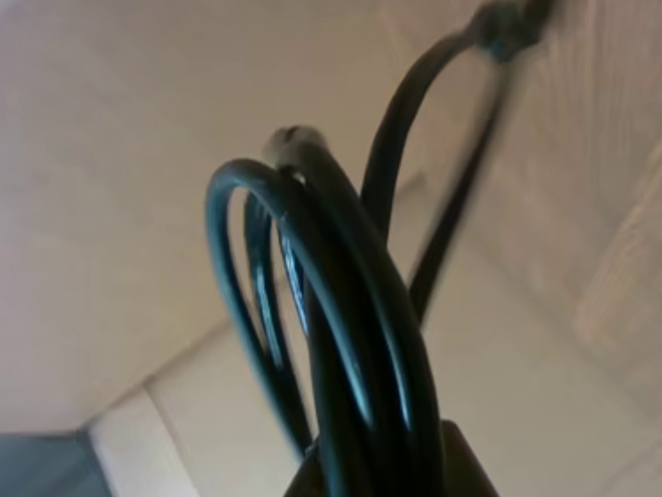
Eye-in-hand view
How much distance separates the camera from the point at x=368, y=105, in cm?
Approximately 78.9 centimeters.
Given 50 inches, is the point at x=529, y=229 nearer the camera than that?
Yes.
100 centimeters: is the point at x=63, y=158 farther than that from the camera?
No.
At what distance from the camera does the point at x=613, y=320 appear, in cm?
Approximately 69.3 centimeters.
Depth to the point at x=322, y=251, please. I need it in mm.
Approximately 77 millimeters.
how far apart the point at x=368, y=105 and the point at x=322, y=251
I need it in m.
Approximately 0.741 meters.
